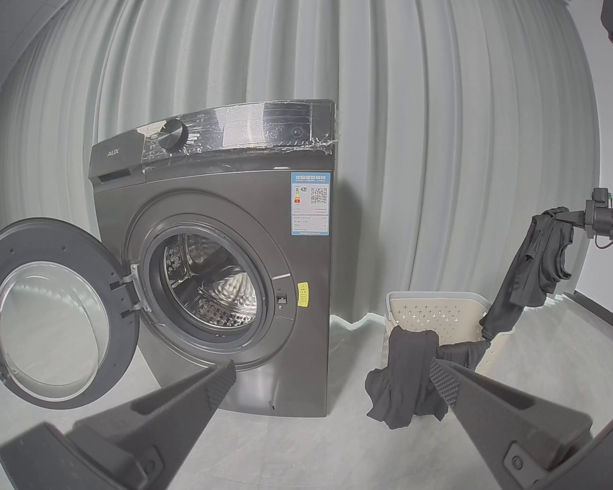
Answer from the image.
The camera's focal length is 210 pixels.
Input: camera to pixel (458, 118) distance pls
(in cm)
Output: ~72.0cm
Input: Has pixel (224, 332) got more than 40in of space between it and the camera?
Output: no
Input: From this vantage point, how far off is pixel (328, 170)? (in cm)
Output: ~34.6cm
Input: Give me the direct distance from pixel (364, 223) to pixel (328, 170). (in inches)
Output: ~22.8in
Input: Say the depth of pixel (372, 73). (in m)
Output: ~0.708m
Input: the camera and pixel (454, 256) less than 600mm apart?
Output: no
